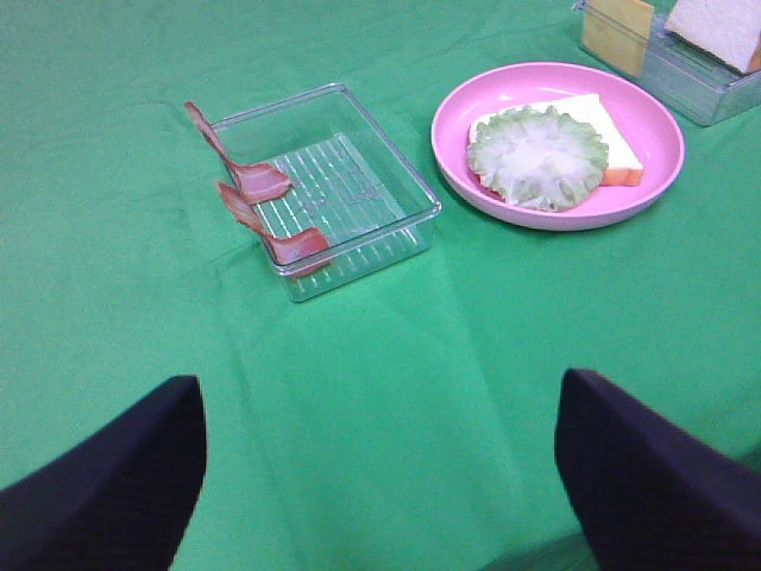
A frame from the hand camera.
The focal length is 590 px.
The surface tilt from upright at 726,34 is 10 degrees.
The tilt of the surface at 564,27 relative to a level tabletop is 0 degrees.
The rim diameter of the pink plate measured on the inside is 19.8cm.
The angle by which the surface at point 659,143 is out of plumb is 48 degrees.
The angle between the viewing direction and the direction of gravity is 38 degrees.
